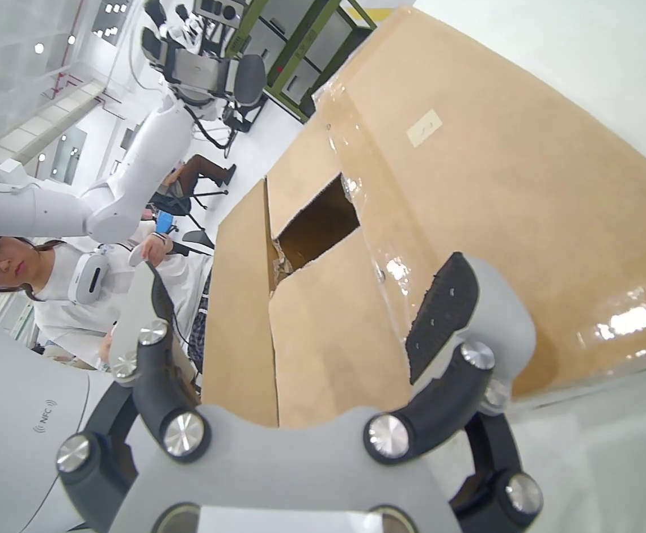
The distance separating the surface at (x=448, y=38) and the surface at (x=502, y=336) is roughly 209 mm.
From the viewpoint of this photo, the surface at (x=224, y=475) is 53 mm away.
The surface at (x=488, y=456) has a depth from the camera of 72 mm.
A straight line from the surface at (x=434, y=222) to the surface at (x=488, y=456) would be 109 mm long.
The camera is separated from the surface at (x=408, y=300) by 149 mm.
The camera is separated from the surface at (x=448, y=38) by 178 mm.
